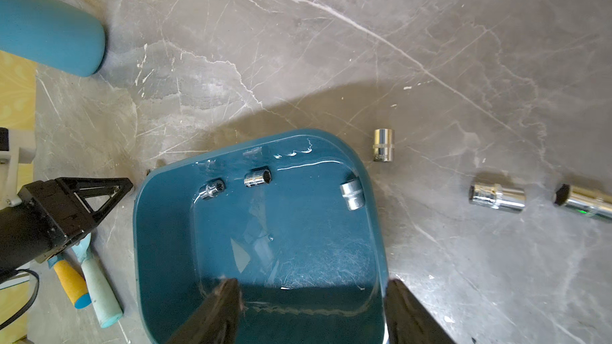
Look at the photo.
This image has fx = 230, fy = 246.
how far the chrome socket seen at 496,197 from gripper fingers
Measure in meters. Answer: 0.149 m
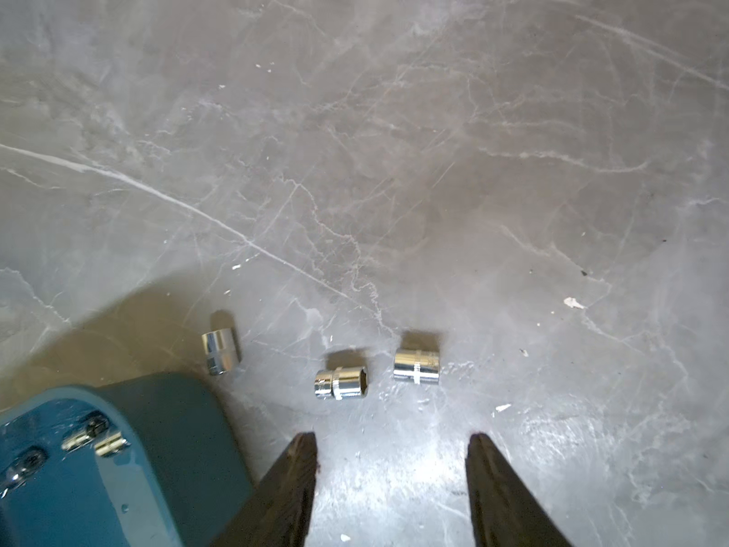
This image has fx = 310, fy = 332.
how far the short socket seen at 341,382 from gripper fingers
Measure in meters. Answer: 0.090 m
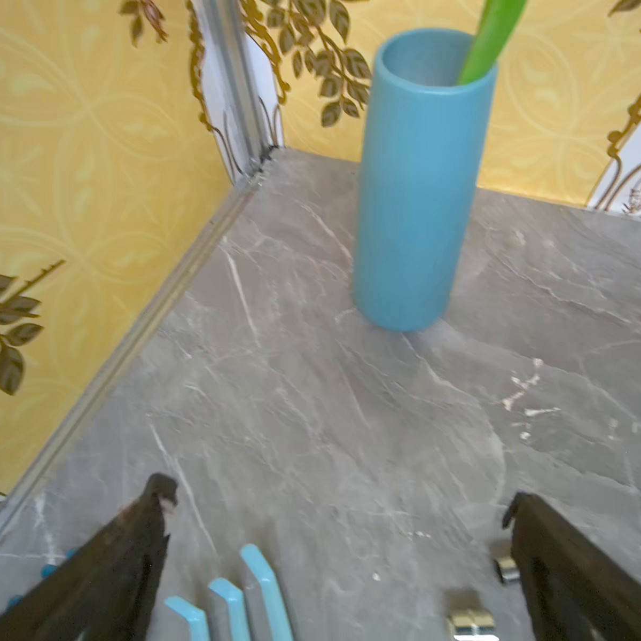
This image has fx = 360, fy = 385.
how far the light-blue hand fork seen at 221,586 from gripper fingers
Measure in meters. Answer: 0.210 m
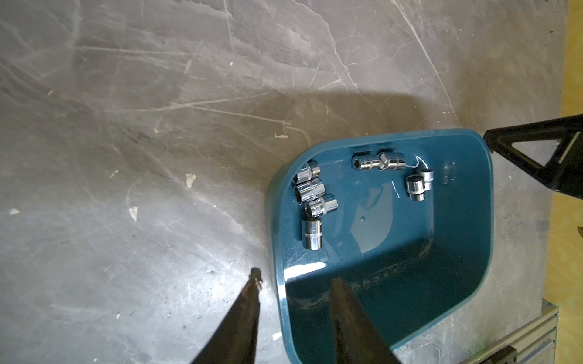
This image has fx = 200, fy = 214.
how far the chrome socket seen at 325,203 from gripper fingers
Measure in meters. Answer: 0.103 m
